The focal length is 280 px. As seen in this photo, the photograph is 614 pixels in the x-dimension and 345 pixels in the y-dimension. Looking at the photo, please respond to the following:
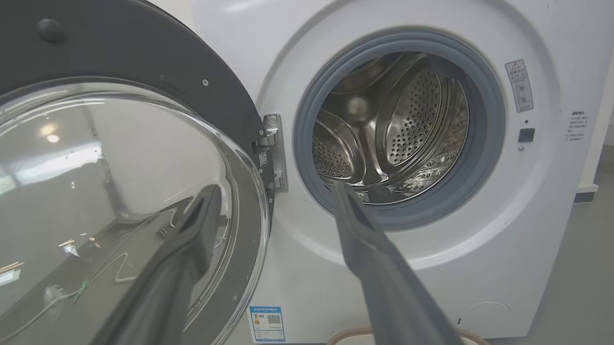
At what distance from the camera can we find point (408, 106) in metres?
0.837

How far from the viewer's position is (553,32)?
393 mm

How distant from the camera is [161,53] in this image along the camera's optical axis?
27.2cm

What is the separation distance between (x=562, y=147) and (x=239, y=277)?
527 millimetres

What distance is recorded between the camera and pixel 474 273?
548mm

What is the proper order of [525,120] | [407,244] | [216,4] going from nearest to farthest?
[216,4], [525,120], [407,244]

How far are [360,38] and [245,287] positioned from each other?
0.382 metres

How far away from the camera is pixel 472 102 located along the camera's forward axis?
0.465m

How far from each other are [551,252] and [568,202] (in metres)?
0.105

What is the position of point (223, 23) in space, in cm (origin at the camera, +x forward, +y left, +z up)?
(39.4, 12.0, 21.4)

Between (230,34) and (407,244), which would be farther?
(407,244)

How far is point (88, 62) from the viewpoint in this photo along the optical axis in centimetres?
22.4

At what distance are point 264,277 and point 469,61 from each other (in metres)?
0.511

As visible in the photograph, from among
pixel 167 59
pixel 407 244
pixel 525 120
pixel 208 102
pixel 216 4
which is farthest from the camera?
pixel 407 244

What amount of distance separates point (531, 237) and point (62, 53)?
2.324 feet

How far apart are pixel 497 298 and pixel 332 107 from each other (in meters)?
0.590

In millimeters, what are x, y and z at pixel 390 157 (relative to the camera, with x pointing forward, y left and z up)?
(894, -256, 45)

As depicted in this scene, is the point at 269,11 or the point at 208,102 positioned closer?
the point at 208,102

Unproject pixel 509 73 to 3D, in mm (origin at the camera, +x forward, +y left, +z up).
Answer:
(431, -304, 150)

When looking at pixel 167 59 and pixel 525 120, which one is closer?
pixel 167 59

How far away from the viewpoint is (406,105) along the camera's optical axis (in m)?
0.835

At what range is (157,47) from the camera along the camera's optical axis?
26.7 centimetres

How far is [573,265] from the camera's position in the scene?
0.838 m
